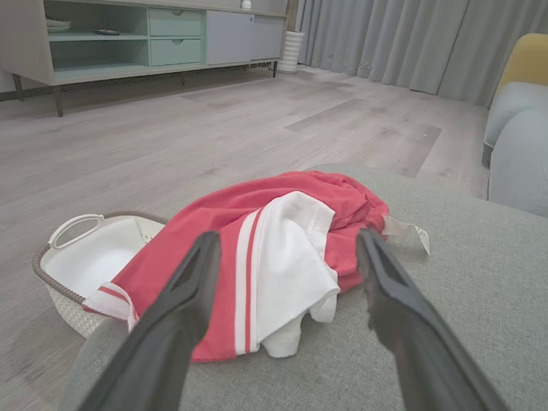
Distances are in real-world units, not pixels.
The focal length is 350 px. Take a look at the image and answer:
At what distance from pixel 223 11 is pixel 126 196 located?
1.67m

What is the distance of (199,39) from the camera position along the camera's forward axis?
217.3cm

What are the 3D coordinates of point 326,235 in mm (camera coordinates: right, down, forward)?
(45, 26, 301)

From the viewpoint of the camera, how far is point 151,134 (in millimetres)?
1559

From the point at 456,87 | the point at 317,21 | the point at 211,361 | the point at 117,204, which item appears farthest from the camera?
the point at 317,21

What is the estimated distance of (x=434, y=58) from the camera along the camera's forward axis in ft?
11.26

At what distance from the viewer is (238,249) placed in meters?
0.26

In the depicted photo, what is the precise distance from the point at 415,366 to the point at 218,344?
0.606ft

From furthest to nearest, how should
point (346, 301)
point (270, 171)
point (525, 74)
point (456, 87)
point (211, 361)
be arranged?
1. point (456, 87)
2. point (525, 74)
3. point (270, 171)
4. point (346, 301)
5. point (211, 361)

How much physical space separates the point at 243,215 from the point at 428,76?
12.611 feet

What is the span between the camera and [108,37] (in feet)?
5.58

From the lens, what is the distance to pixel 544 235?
394 millimetres

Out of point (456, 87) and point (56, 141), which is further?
point (456, 87)

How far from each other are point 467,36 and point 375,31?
89.3 centimetres

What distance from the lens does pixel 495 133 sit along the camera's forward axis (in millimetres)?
1668

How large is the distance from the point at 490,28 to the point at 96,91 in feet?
11.01

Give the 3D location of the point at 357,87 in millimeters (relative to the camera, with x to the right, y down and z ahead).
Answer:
(791, -1119, 3295)

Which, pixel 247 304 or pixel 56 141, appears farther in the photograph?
pixel 56 141

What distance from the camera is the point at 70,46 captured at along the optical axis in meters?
1.79

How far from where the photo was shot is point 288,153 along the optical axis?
1.56 m

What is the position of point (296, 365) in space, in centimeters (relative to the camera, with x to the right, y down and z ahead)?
(1.5, 10.7, 23.1)

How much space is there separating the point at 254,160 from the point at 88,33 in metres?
1.07

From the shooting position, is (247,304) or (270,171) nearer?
(247,304)
